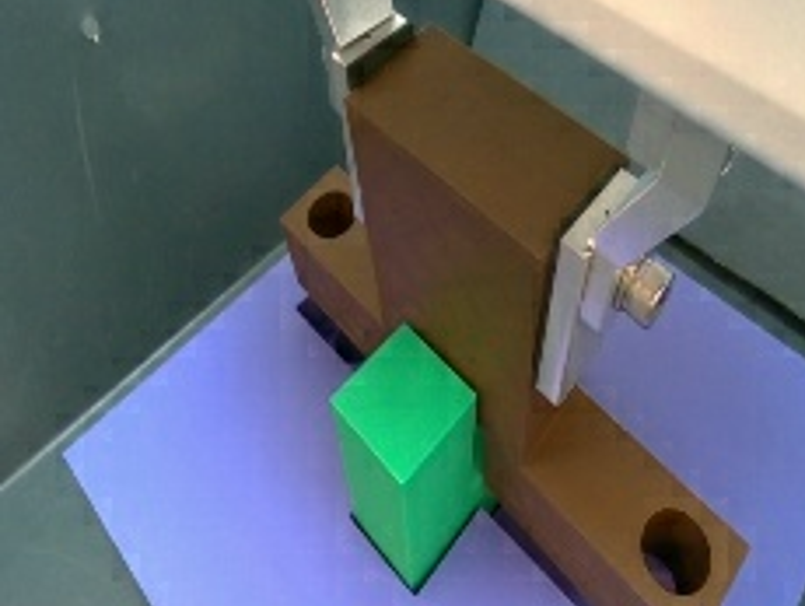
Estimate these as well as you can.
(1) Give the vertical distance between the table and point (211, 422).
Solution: ~53 mm
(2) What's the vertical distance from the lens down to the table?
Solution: ~235 mm
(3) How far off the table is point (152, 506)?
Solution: ~52 mm
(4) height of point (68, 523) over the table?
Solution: ~0 mm
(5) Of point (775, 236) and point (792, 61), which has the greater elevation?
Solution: Point (792, 61)
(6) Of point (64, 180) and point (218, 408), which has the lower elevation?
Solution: Point (218, 408)
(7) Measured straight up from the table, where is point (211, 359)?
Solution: ~52 mm
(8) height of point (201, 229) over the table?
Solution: ~28 mm
